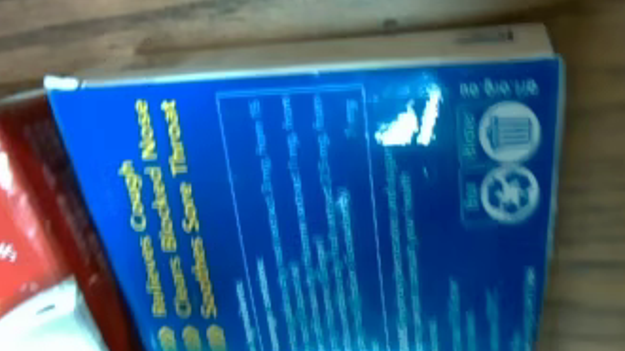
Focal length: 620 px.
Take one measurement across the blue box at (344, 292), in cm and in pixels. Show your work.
Actual size ≈ 7.5 cm
Edge pixels: (124, 292), (542, 292)
Apparent size = 542 − 124 = 418 px
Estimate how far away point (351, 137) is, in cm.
9.5
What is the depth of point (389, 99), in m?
0.092
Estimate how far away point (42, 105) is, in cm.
11.1
